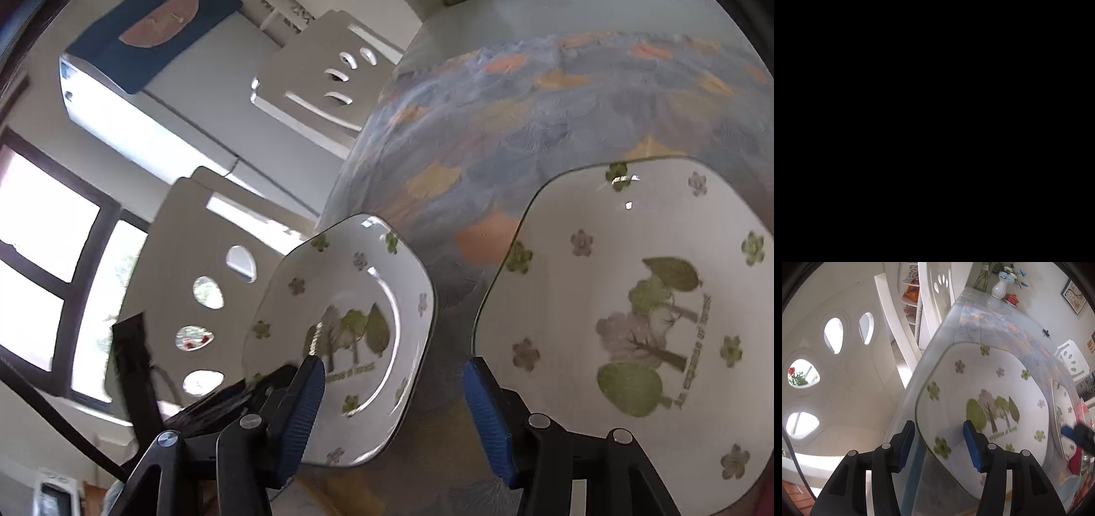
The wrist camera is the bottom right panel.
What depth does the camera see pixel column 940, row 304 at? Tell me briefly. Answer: The depth at pixel column 940, row 304 is 35.8 cm.
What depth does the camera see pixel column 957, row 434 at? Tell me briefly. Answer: The depth at pixel column 957, row 434 is 12.1 cm.
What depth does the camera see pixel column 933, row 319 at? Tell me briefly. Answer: The depth at pixel column 933, row 319 is 33.6 cm.
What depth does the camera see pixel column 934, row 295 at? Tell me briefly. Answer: The depth at pixel column 934, row 295 is 30.1 cm.
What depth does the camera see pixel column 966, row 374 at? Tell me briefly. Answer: The depth at pixel column 966, row 374 is 16.3 cm.
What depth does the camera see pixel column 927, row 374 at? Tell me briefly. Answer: The depth at pixel column 927, row 374 is 15.4 cm.
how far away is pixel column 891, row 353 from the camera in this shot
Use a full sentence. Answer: Seen from the camera, pixel column 891, row 353 lies at a depth of 22.1 cm.
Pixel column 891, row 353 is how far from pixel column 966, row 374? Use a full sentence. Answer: Going straight from pixel column 966, row 374 to pixel column 891, row 353 covers 15.5 cm.
